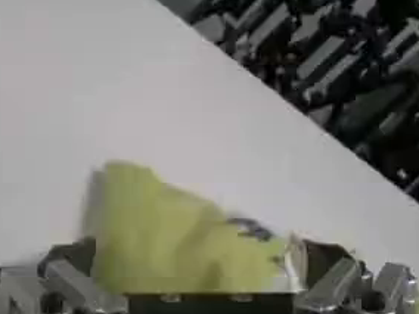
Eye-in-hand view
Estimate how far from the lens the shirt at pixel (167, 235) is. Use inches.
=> 11.0 in
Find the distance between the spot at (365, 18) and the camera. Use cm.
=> 134.6 cm
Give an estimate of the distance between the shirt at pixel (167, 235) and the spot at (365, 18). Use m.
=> 1.231 m
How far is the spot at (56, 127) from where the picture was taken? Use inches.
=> 10.9 in
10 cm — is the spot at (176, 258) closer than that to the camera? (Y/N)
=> N
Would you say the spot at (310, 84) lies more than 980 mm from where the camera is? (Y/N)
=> Y
